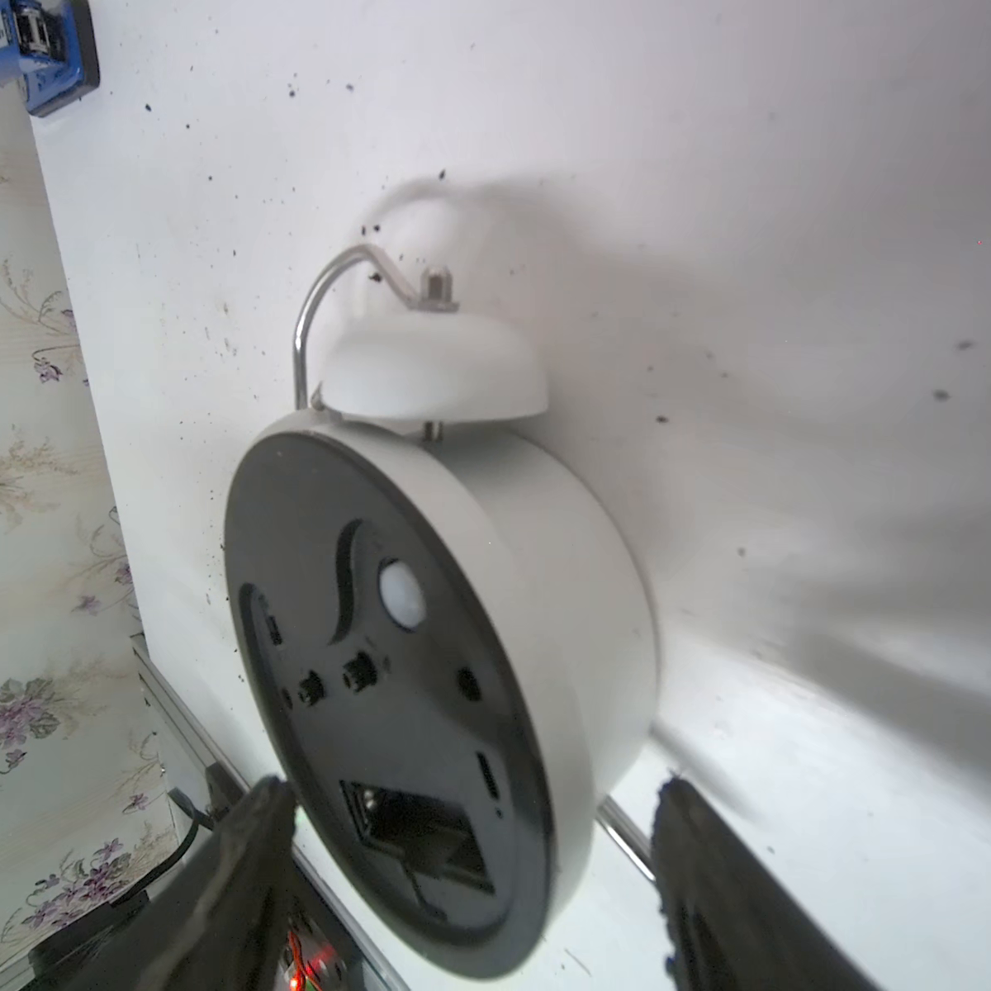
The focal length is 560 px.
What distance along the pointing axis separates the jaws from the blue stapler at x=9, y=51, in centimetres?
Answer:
Approx. 27.4 centimetres
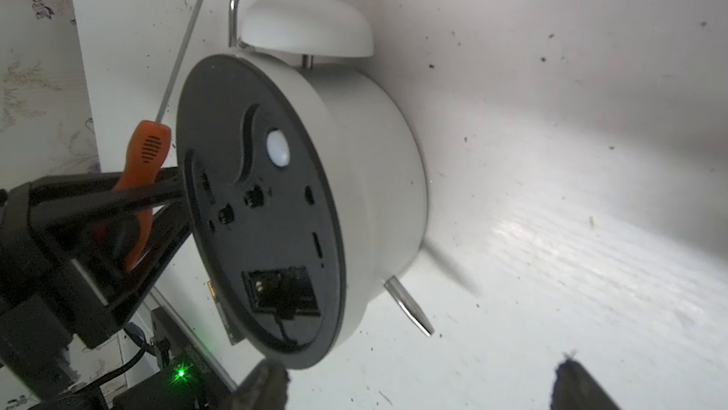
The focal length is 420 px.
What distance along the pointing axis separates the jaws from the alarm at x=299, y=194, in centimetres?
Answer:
Approx. 5.7 centimetres
